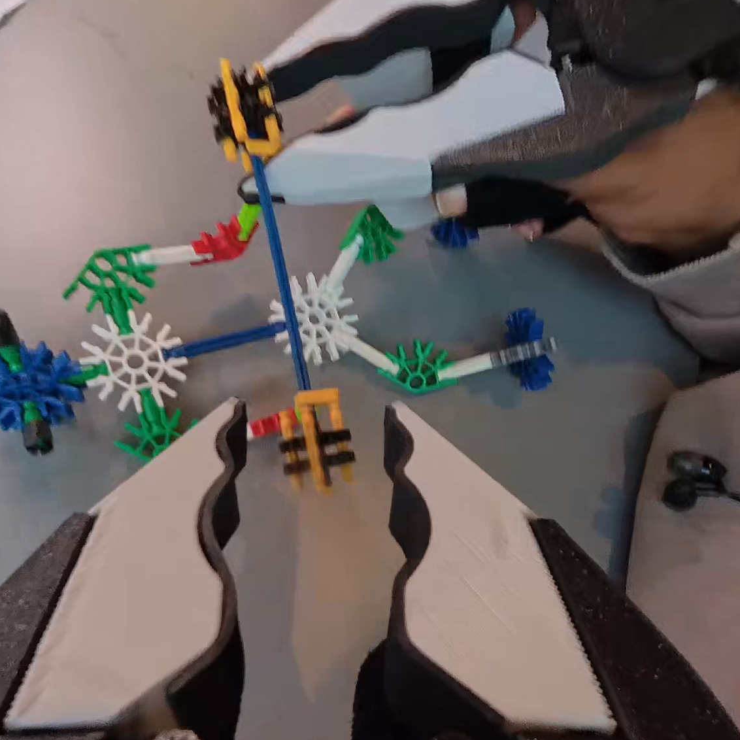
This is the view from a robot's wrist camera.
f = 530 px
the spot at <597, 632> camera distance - 7.1 cm
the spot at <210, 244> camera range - 20.7 cm
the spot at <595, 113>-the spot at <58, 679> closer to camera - the spot at <58, 679>
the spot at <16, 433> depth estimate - 18.8 cm
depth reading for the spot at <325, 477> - 16.6 cm
